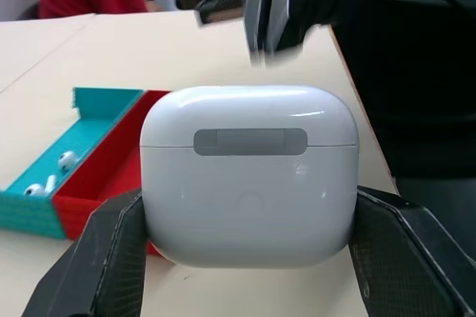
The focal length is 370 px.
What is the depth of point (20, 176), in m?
0.306
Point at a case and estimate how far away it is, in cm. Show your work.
Pixel: (248, 173)
Edges: (141, 177), (357, 177)
Apparent size = 357 - 141 = 216 px
Real size ≈ 5.1 cm
Depth = focal length * real size / apparent size = 370 * 5.1 / 216 = 8.7 cm
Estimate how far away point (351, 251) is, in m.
0.092
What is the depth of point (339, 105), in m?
0.084
